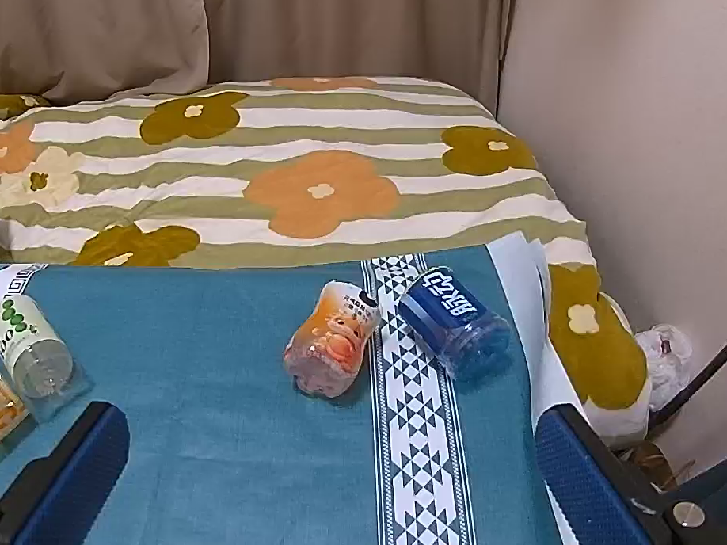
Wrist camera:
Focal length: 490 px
Q: Estimate the physical length of the orange cartoon cup at pixel (331, 337) from the picture. In cm, please. Tell me briefly.
A: 9.7cm or so.
Q: Test: the orange cartoon cup at pixel (331, 337) width greater than 8cm?
A: No
Q: Quick check: width of the blue cup at pixel (454, 322) in cm? Answer in a sentence.
A: I'd estimate 6.0cm.
Q: What is the distance between the camera and the blue cup at pixel (454, 322) in cm? Tell me briefly.
A: Somewhere near 38.4cm.
